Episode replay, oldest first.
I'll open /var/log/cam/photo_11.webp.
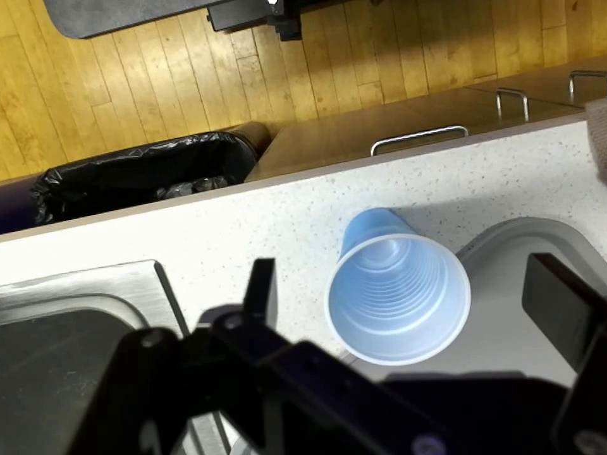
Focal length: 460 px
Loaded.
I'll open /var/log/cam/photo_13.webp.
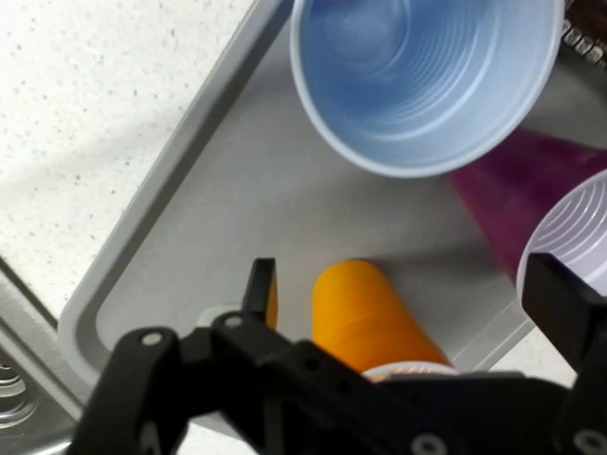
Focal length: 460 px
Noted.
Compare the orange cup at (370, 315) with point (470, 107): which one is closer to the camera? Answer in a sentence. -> When the orange cup at (370, 315) and point (470, 107) are compared by distance to the camera, the closer is point (470, 107).
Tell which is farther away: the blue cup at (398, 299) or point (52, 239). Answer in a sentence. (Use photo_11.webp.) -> Of the blue cup at (398, 299) and point (52, 239), the camera is farther from point (52, 239).
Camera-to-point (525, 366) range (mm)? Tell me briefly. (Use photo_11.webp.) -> The camera sees point (525, 366) at a depth of 431 mm.
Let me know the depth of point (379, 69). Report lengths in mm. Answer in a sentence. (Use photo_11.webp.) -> The estimated depth of point (379, 69) from the camera is 1181 mm.
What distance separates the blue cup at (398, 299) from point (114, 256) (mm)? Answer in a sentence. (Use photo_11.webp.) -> The segment joining the blue cup at (398, 299) and point (114, 256) has a length of 254 mm.
